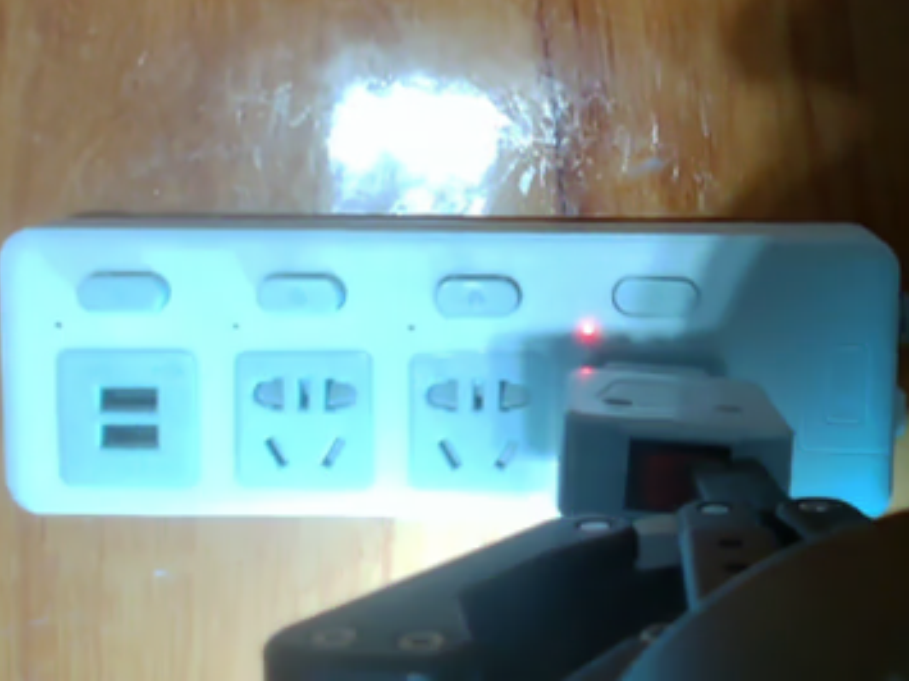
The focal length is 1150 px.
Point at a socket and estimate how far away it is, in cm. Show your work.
Location: (300, 387)
Endpoints: (304, 352), (304, 490)
Apparent size = 490 - 352 = 138 px
True size ~ 3.4 cm
Distance from the camera = focal length * true size / apparent size = 1150 * 3.4 / 138 = 28.3 cm
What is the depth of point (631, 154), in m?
0.301
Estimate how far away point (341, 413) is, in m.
0.277
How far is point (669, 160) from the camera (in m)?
0.301
